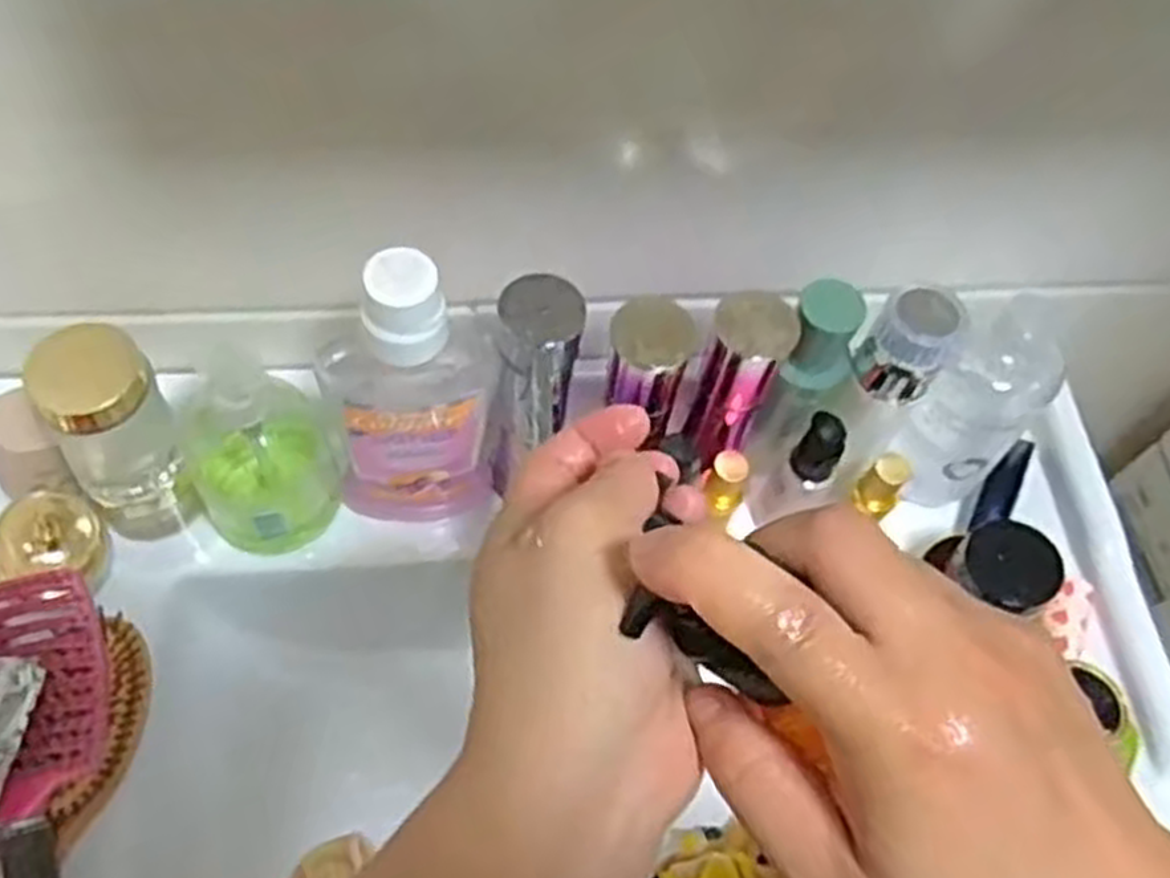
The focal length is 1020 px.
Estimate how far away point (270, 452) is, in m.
0.55
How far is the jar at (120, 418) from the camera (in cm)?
59.0
